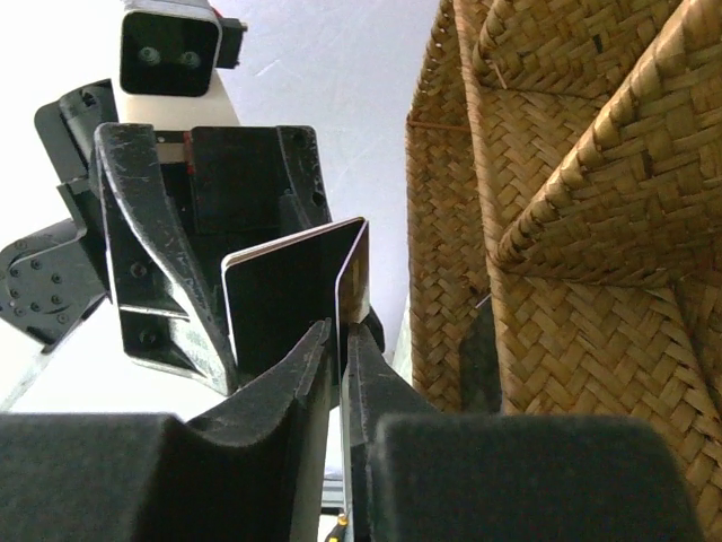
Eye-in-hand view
Q: what depth is the spot at [564, 62] at
Give it in millimetres. A rough figure will do. Number only.
A: 181
Q: What distance is the spot at [703, 202] from the camera at (millimetres)? A rough figure will do. Number only.
A: 115
Q: Is the spot at [423, 112] or the spot at [630, 271] the nearer one?
A: spot at [630, 271]
Q: How far is the spot at [99, 255] from me, looking through this camera (millimetres)? A rough figure will do. Number only.
A: 295
Q: Looking at this photo, what's the depth of the spot at [23, 248] (millimetres)? A rough figure will do. Number only.
A: 290
